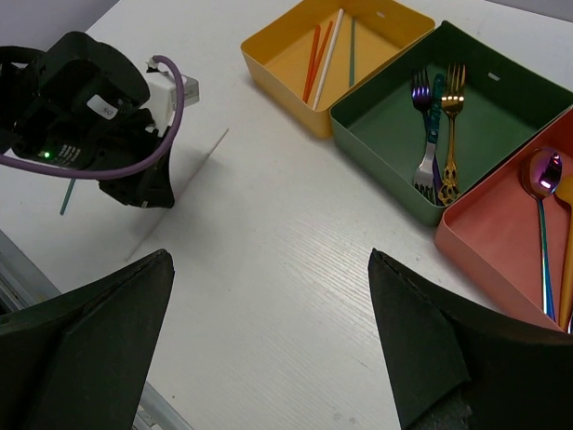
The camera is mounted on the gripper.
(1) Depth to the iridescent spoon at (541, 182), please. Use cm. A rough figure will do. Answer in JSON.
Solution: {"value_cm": 40}
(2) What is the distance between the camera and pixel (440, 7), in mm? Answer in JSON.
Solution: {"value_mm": 557}
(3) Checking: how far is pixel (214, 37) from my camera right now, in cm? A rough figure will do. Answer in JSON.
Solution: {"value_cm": 63}
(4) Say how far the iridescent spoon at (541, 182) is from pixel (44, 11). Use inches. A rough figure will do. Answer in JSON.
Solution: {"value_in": 34}
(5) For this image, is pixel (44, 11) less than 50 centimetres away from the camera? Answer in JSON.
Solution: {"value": false}
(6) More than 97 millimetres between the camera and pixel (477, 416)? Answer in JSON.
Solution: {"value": false}
